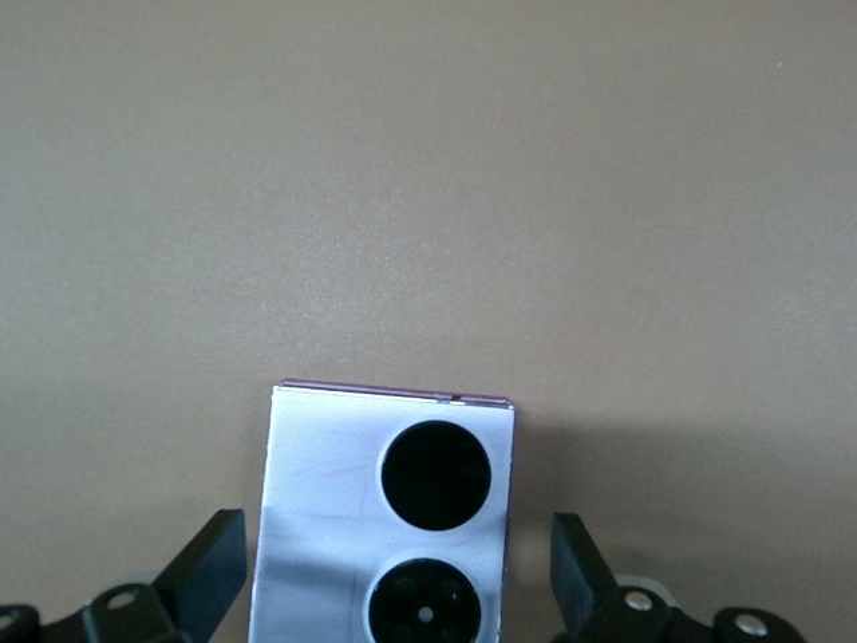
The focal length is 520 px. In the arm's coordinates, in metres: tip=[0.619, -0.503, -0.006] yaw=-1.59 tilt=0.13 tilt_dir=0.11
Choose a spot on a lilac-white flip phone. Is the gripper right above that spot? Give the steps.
Lilac-white flip phone: at (382, 521)
Going straight down, the gripper lands at: (400, 523)
Gap right in the picture ~ -0.002 m
Gap up in the picture ~ 0.010 m
Picture right, in the arm's axes = (cos(yaw), sin(yaw)) = (cos(-1.59), sin(-1.59)) = (-0.019, -1.000)
Picture up, in the arm's axes = (-sin(yaw), cos(yaw)) = (1.000, -0.019)
Move = gap right * picture right + gap up * picture up = -0.002 * (-0.019, -1.000) + 0.010 * (1.000, -0.019) = (0.010, 0.002) m
Target = tip + move = (0.619, -0.503) + (0.010, 0.002) = (0.629, -0.501) m
Distance to move = sqrt(0.010**2 + 0.002**2) = 0.010 m
Lined up (within 0.02 m)? 0.010 < 0.02, so yes
